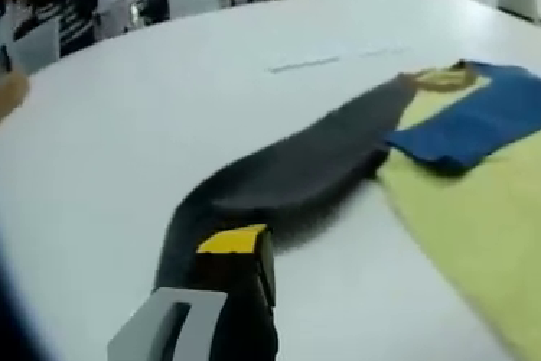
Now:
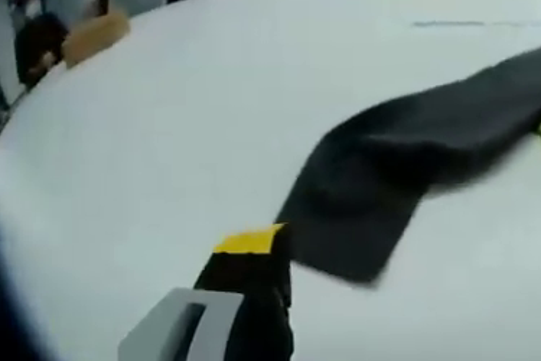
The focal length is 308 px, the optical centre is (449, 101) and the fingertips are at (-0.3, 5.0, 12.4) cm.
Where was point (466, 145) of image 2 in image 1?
[290, 205]
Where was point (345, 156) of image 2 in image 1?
[199, 220]
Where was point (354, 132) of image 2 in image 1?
[205, 195]
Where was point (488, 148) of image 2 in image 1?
[312, 204]
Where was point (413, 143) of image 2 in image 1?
[245, 209]
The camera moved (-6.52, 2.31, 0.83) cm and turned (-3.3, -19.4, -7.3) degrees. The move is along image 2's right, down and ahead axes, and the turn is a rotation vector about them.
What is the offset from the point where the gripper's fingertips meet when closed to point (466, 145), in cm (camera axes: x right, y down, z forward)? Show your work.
In image 1: (290, 205)
Lens distortion: too large to triangulate
Depth ~ 24.2 cm
Right of the camera = (x - centre x) * depth / focal length = (466 - 449) * 24.2 / 308 = 1.3 cm
Down from the camera = (y - centre y) * depth / focal length = (145 - 101) * 24.2 / 308 = 3.5 cm
From the fingertips = (right, down, depth) - fingertips = (1.3, 3.5, 24.2) - (-0.3, 5.0, 12.4) = (1.6, -1.5, 11.8) cm
Between the fingers? no
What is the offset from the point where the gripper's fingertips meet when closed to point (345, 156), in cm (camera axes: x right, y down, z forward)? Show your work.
In image 1: (199, 220)
Lens distortion: too large to triangulate
Depth ~ 22.4 cm
Right of the camera ~ -8.0 cm
Down from the camera ~ 4.2 cm
From the fingertips = (right, down, depth) - fingertips = (-8.0, 4.2, 22.4) - (-0.3, 5.0, 12.4) = (-7.7, -0.8, 10.0) cm
Between the fingers? no
